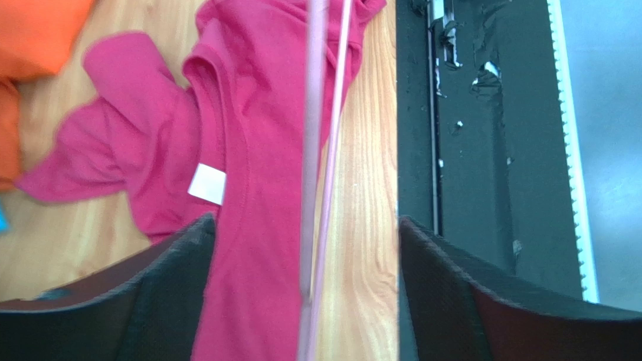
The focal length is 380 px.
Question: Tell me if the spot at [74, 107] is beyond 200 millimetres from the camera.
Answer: Yes

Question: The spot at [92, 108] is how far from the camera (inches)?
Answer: That's 13.5 inches.

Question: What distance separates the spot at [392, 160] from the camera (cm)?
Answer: 36.1 centimetres from the camera.

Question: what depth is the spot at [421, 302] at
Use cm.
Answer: Roughly 11.9 centimetres.

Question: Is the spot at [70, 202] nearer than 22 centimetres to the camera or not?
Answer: No

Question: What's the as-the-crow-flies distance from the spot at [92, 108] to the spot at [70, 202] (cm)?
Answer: Best guess: 9.0 centimetres.

